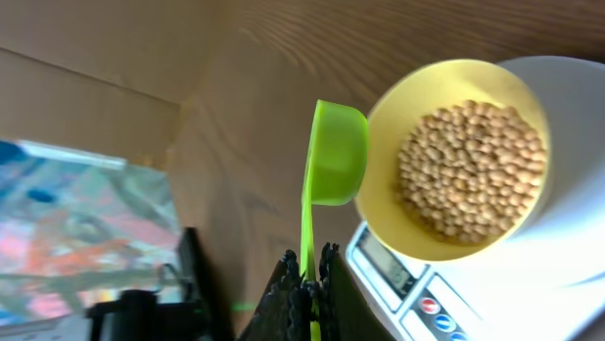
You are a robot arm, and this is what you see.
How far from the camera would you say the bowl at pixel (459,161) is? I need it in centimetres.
Roughly 20.4 centimetres from the viewpoint.

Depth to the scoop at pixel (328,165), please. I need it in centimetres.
Estimated at 11.7 centimetres.

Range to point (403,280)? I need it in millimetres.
251 millimetres from the camera.

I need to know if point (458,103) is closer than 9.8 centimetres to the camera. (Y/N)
N

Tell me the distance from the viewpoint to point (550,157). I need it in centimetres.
It's 13.8 centimetres away.

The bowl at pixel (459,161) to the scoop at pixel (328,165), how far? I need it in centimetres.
It's about 12.6 centimetres.

